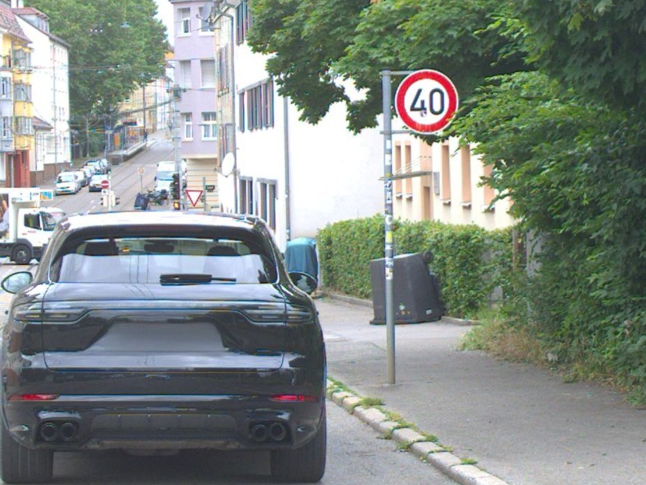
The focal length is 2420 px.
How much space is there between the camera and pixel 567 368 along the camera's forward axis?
24010 millimetres

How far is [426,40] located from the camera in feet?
76.9

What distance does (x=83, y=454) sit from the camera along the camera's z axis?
1407cm

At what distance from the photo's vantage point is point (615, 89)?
17.9 metres

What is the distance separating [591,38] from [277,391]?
15.9ft

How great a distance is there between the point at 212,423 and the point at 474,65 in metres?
11.4

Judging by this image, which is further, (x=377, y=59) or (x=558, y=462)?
(x=377, y=59)

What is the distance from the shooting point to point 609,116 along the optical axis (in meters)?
20.0

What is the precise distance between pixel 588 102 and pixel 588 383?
2.54 m

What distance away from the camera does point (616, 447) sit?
16056 mm

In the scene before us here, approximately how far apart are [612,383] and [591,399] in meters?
1.75

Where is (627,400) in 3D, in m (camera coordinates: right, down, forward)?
(2.48, 1.28, 19.86)

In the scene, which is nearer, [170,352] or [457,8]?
[170,352]

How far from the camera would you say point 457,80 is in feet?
74.3

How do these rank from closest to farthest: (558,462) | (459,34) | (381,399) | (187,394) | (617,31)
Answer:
(187,394)
(558,462)
(617,31)
(381,399)
(459,34)

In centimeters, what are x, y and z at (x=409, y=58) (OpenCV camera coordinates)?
(84, -177, 2357)

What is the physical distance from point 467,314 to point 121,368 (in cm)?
2242

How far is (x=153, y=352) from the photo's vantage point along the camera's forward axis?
13538 millimetres

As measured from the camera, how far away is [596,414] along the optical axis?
18.6m

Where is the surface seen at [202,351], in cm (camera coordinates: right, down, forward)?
(-67, 61, 1355)

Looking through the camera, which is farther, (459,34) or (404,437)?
(459,34)

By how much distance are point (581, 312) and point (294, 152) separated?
44957 mm

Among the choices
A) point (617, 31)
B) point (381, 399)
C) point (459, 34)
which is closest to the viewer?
point (617, 31)
